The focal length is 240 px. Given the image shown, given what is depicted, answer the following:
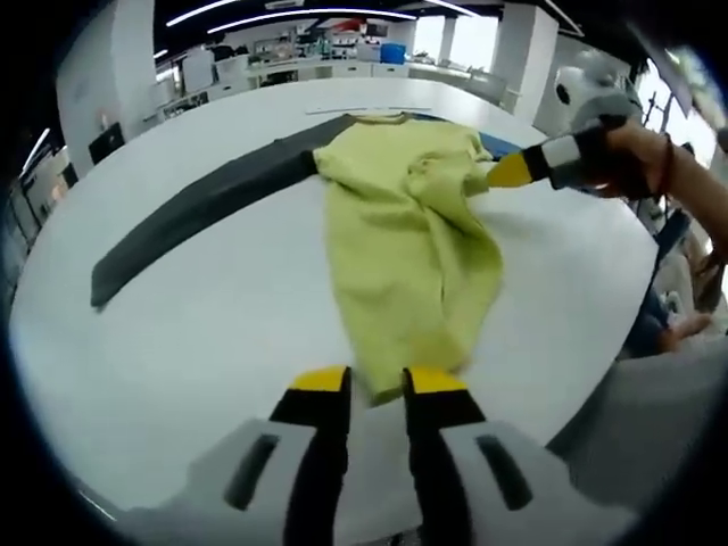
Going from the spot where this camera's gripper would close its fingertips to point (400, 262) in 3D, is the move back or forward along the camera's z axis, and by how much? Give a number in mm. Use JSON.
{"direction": "forward", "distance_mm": 49}

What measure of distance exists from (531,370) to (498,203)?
18.8 cm

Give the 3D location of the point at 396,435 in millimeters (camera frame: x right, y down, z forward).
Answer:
(12, 89, 105)

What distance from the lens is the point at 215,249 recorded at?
17.4 cm

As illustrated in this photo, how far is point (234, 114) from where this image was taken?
45.3cm

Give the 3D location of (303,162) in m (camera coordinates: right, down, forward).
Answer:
(-0.079, -0.117, 0.242)

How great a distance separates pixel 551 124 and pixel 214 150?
5.378m

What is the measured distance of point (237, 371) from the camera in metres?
0.118

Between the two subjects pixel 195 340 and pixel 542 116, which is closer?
pixel 195 340

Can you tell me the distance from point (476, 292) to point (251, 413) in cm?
16.7

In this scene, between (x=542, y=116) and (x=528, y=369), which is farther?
(x=542, y=116)

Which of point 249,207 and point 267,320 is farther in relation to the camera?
point 249,207

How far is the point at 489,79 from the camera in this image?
1.889m

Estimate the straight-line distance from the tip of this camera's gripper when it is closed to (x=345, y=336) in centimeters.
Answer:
2.4

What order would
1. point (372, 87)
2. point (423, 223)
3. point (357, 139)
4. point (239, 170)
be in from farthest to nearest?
1. point (372, 87)
2. point (357, 139)
3. point (239, 170)
4. point (423, 223)

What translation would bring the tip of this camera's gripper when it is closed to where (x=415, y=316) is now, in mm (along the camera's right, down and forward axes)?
(28, -20, 21)

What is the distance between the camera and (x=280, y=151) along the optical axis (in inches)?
10.96

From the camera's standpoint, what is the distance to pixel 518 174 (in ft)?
0.539

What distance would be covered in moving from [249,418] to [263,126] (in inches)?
17.98

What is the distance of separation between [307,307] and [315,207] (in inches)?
4.02

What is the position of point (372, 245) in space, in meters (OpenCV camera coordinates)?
(-0.001, -0.017, 0.183)

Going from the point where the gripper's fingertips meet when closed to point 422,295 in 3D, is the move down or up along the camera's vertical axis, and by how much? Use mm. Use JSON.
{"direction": "up", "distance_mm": 32}

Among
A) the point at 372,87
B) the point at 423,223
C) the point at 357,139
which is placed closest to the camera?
the point at 423,223

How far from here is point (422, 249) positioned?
0.183 metres

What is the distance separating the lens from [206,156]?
11.46 inches

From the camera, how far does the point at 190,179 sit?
0.813 feet

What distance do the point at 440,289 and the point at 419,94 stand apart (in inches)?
27.91
